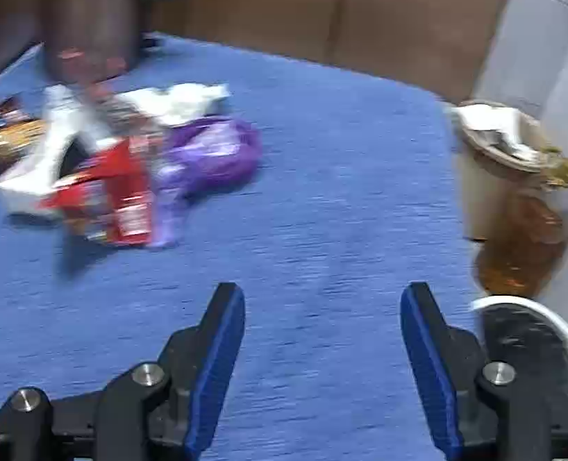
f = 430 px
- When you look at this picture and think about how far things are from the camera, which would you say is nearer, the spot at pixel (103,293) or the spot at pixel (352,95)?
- the spot at pixel (103,293)
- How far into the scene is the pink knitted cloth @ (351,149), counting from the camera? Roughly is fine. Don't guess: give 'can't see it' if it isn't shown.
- can't see it
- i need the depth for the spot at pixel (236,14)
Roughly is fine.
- 1106 mm
